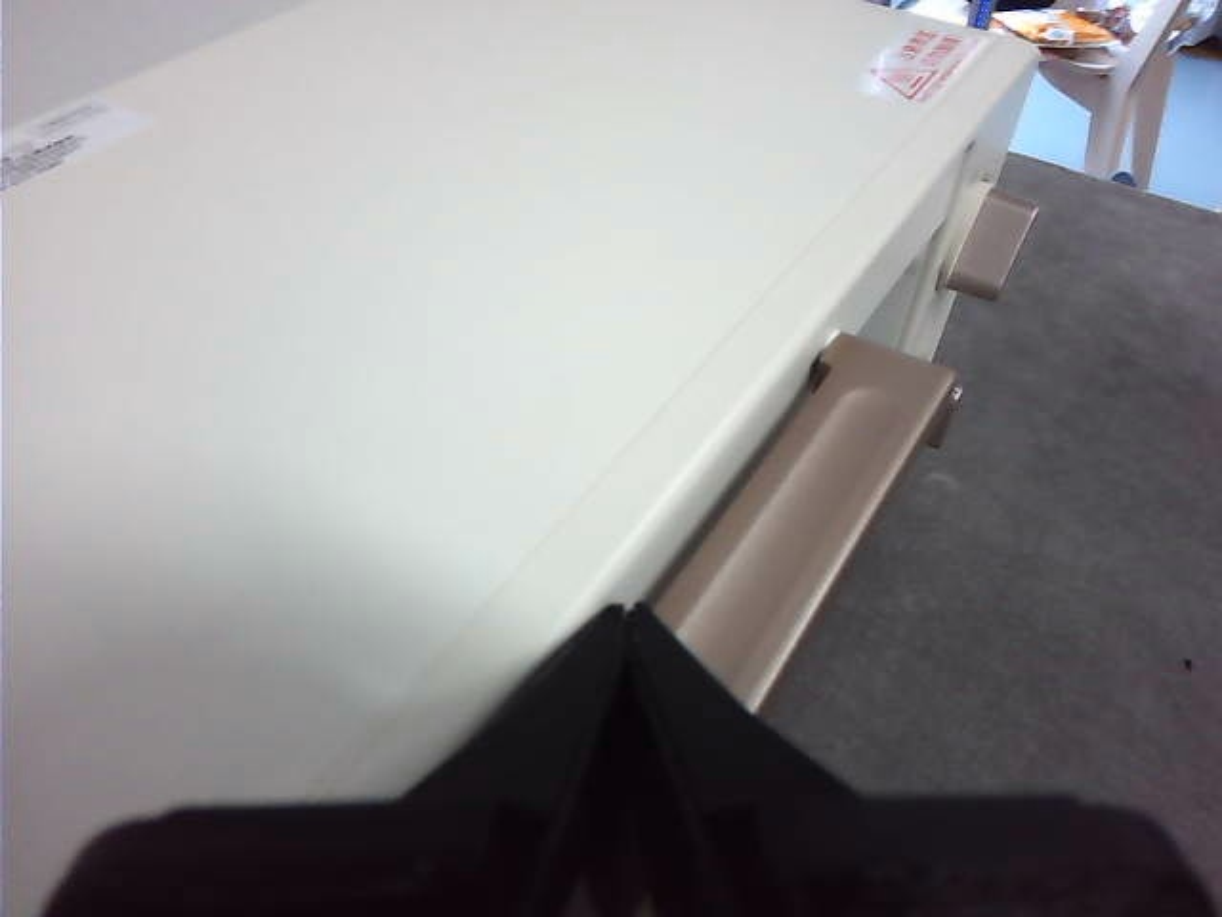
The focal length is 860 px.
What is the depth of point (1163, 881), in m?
0.051
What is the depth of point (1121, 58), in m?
1.438
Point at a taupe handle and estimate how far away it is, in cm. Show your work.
Location: (749, 591)
Edges: (749, 472), (856, 543)
Apparent size = √((856 − 749)² + (543 − 472)²) = 128 px
Actual size ≈ 2.3 cm
Depth = focal length × actual size / apparent size = 860 × 2.3 / 128 = 15.5 cm
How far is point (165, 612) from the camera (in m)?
0.127
